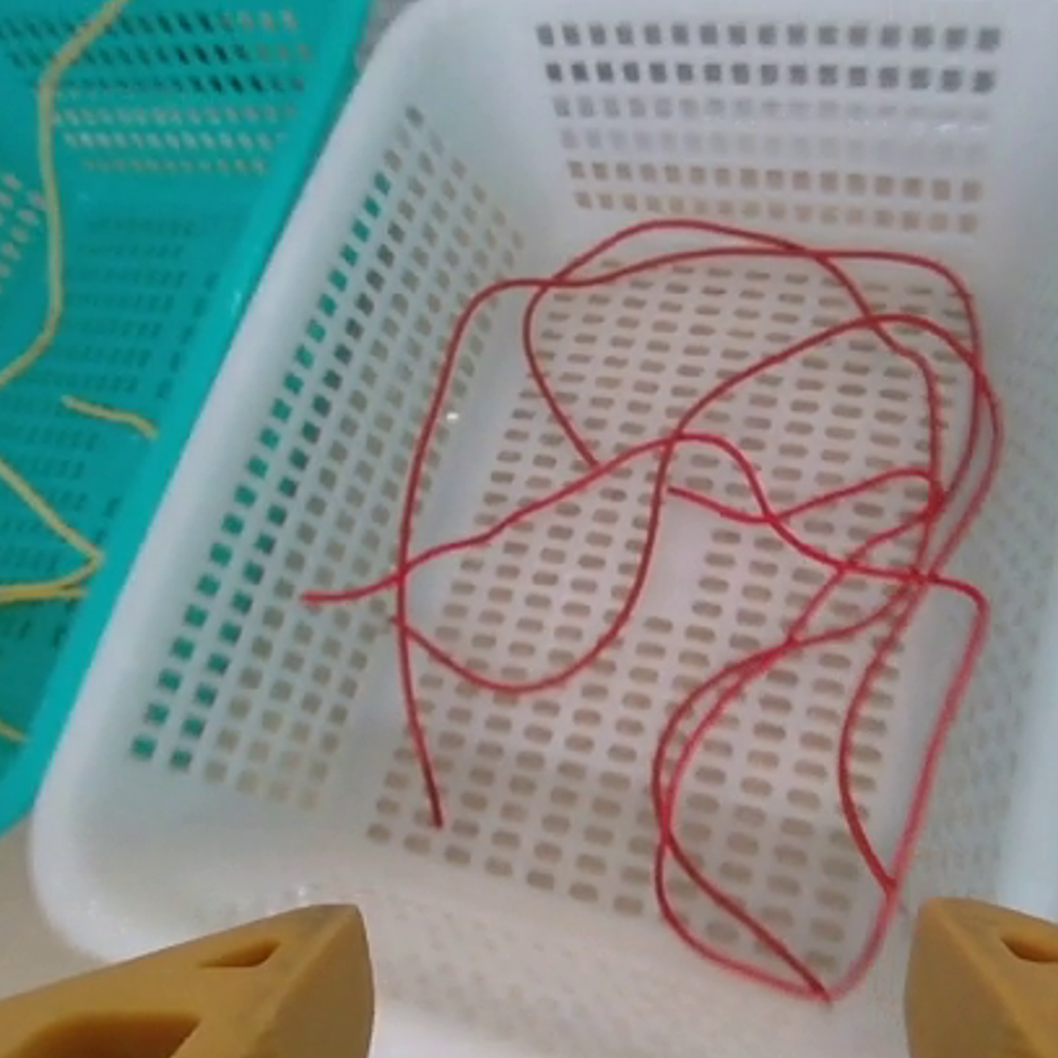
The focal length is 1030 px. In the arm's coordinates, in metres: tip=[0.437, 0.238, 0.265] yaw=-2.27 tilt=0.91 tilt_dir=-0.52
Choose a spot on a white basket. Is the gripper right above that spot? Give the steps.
White basket: pixel (968, 115)
Spot straight below the gripper: (817, 1008)
Error right in the image ~ 0.073 m
Error up in the image ~ 0.280 m
Image right, in the arm's axes = (cos(yaw), sin(yaw)) = (cos(-2.27), sin(-2.27)) = (-0.644, -0.765)
Image up, in the arm's axes = (-sin(yaw), cos(yaw)) = (0.765, -0.644)
Move = error right * image right + error up * image up = 0.073 * (-0.644, -0.765) + 0.280 * (0.765, -0.644) = (0.167, -0.236) m
New position = tip + move = (0.437, 0.238) + (0.167, -0.236) = (0.604, 0.002) m
Length of the move = sqrt(0.167**2 + (-0.236)**2) = 0.289 m
Lined up (within 0.02 m)? 0.289 >= 0.02, so no
